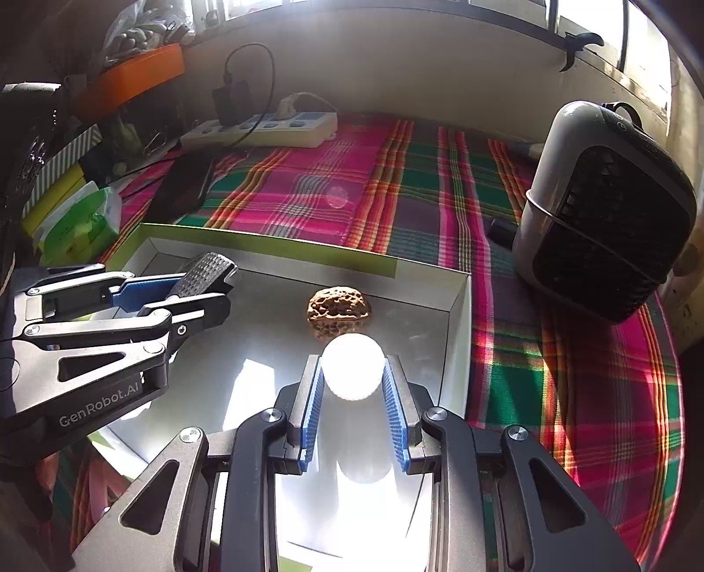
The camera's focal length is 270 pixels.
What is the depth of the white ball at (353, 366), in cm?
12.1
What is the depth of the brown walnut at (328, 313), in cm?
12.9
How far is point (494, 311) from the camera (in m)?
0.153
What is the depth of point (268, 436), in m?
0.069
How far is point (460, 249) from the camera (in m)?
0.184
